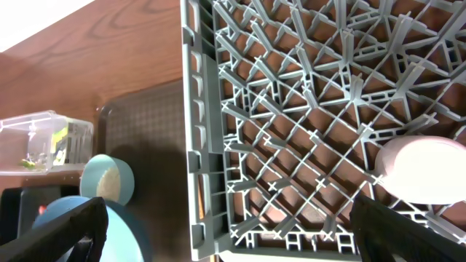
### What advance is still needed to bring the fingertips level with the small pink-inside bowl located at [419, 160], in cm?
10.5

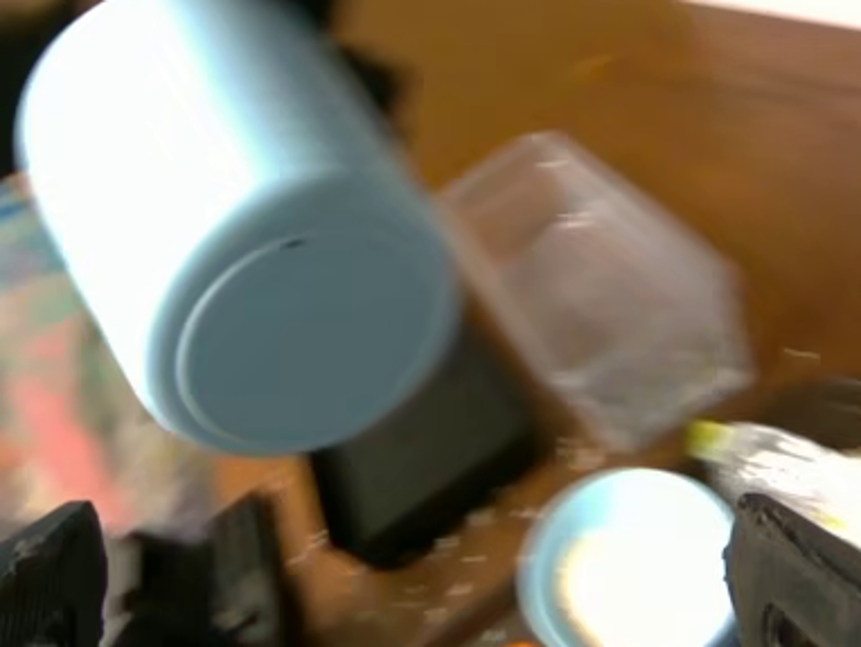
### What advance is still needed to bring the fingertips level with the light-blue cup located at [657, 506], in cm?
27.1

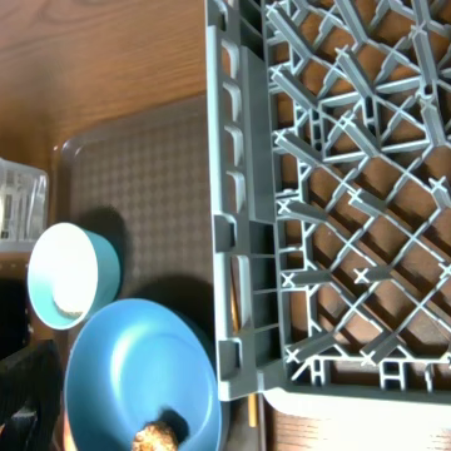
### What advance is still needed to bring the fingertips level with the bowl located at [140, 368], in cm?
27.0

